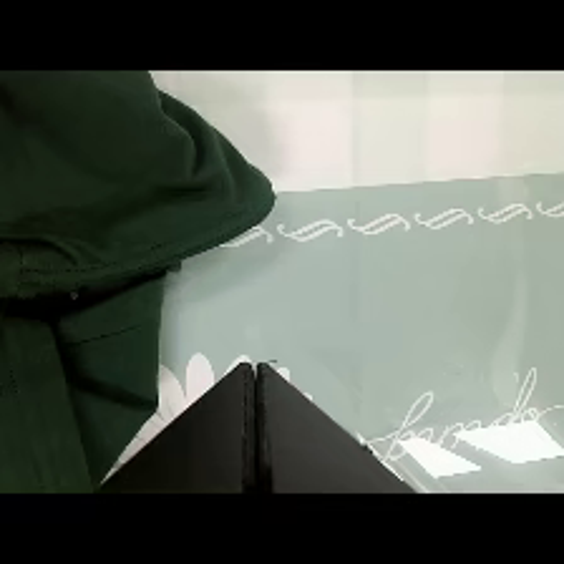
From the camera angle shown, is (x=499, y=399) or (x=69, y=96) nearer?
(x=69, y=96)

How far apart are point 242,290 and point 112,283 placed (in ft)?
0.204

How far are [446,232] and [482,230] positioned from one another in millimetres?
20

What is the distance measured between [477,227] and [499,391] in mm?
95

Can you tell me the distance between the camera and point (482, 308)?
0.322 m

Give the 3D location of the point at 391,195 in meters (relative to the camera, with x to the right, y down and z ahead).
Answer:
(0.062, -0.047, 0.293)

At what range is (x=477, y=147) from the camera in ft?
0.985

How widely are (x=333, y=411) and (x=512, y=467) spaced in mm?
122

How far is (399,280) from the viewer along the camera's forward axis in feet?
1.001

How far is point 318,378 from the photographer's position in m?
0.305

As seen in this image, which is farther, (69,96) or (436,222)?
(436,222)

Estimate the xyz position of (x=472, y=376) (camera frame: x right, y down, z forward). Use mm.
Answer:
(114, 46, 330)

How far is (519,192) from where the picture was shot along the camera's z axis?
0.312 metres

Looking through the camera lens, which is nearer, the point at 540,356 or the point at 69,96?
the point at 69,96

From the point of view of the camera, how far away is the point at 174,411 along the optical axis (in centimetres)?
29.0

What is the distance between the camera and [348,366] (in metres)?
0.308

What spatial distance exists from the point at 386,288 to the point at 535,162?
0.333ft

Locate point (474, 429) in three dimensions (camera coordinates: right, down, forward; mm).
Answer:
(118, 77, 338)

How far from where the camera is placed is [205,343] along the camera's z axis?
28.5 centimetres

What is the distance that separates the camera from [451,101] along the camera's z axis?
0.955 ft

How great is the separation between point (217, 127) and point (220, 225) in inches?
1.80
